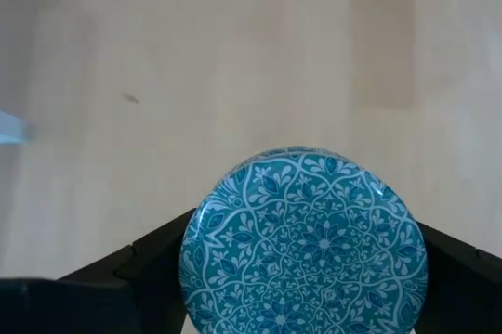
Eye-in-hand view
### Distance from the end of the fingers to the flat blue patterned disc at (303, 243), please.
It measures 39 mm.

